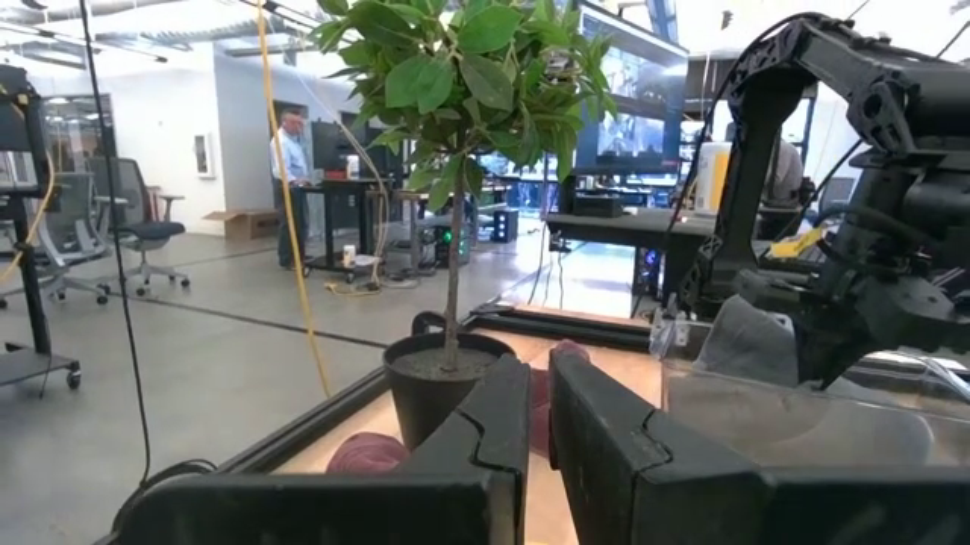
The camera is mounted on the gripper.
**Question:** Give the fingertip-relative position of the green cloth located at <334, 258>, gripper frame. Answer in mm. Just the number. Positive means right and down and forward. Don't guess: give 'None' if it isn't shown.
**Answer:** None

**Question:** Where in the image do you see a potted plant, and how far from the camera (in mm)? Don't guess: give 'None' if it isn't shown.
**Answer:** <447, 167>, 412 mm

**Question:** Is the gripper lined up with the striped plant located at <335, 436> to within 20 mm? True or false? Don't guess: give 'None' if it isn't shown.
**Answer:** None

